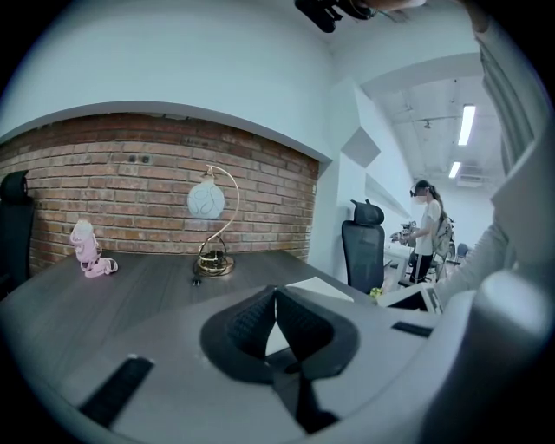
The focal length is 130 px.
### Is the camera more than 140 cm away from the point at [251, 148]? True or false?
False.

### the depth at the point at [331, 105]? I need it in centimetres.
The camera is 78.1 cm from the point at [331, 105].

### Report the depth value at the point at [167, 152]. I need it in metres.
0.464 m, roughly.

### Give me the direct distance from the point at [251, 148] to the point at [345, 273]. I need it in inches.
It comes to 43.6 in.

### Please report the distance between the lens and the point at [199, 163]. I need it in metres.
About 0.553 m.

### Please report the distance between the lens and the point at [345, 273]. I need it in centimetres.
93.2 cm, roughly.

